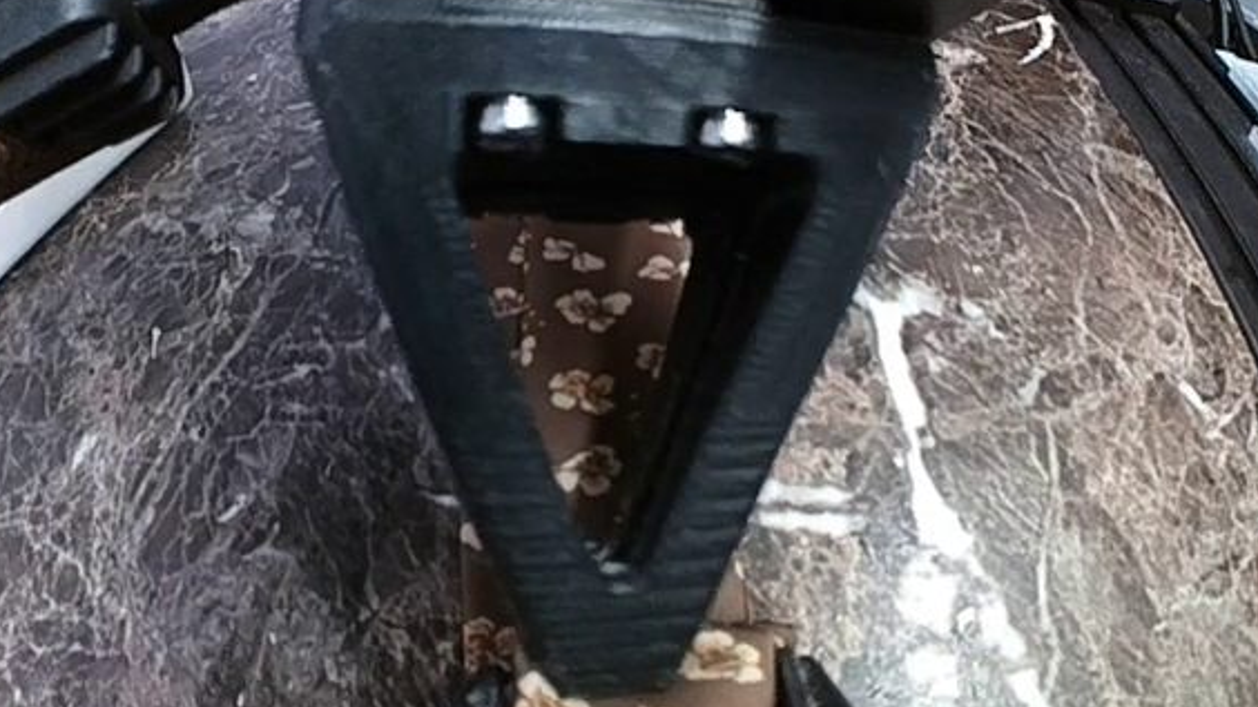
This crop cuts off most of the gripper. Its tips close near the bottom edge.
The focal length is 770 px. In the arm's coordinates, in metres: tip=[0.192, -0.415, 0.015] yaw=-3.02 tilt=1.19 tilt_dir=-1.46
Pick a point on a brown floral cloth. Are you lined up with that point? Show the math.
Brown floral cloth: at (583, 293)
Spot straight below the gripper: (648, 696)
Offset right in the image ≈ -0.011 m
Offset up in the image ≈ 0.072 m
Image right, in the arm's axes = (cos(yaw), sin(yaw)) = (cos(-3.02), sin(-3.02)) = (-0.993, -0.121)
Image up, in the arm's axes = (-sin(yaw), cos(yaw)) = (0.121, -0.993)
Move = offset right * image right + offset up * image up = -0.011 * (-0.993, -0.121) + 0.072 * (0.121, -0.993) = (0.020, -0.070) m
Target = tip + move = (0.192, -0.415) + (0.020, -0.070) = (0.212, -0.485) m
Distance to move = sqrt(0.020^2 + (-0.070)^2) = 0.073 m
Lined up (within 0.02 m)? 0.073 >= 0.02, so no
